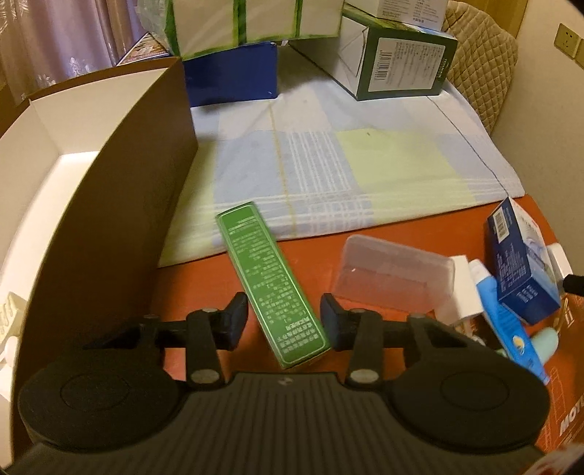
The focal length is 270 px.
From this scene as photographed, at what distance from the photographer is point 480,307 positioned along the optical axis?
166 mm

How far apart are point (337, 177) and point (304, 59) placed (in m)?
0.330

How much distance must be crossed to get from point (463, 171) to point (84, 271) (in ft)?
1.335

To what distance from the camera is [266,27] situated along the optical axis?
0.275m

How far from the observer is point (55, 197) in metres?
0.255

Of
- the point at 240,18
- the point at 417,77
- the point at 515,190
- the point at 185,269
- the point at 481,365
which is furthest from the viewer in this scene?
the point at 417,77

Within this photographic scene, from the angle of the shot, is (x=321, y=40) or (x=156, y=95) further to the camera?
(x=321, y=40)

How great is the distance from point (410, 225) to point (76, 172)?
16.19 inches

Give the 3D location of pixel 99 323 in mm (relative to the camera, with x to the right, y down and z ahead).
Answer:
(-113, 55, 130)

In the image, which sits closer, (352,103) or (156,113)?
(156,113)

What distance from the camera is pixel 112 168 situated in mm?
141

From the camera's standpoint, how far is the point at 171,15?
0.201 metres

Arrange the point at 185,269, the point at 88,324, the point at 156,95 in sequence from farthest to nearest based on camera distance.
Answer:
the point at 185,269 → the point at 156,95 → the point at 88,324

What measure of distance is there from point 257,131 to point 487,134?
415mm

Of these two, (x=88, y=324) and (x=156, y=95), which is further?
(x=156, y=95)

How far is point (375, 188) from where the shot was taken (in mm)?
275

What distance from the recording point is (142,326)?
82mm

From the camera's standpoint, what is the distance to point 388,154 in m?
0.307

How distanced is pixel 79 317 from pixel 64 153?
33.3 centimetres

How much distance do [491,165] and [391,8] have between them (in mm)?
282

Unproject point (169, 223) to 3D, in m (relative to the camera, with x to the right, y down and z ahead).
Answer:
(-0.110, -0.009, 0.241)

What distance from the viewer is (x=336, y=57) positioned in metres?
0.375

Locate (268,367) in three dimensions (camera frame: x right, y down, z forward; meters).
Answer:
(-0.013, 0.099, 0.183)
